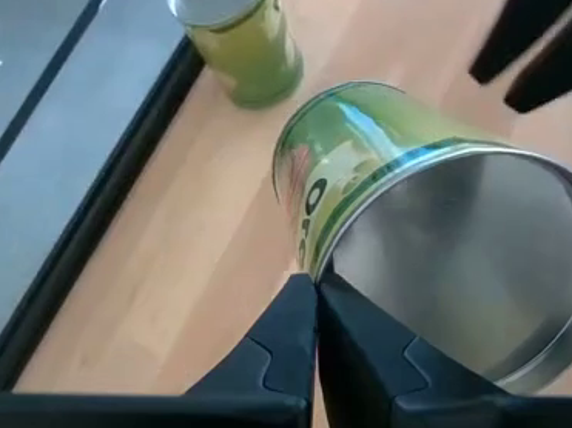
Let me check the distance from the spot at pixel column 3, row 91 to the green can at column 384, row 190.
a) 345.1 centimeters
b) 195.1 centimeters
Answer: b
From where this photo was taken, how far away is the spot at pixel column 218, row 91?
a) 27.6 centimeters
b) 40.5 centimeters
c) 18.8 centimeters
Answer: b
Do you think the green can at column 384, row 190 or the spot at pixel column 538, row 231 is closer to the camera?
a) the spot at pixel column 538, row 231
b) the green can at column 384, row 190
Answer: b
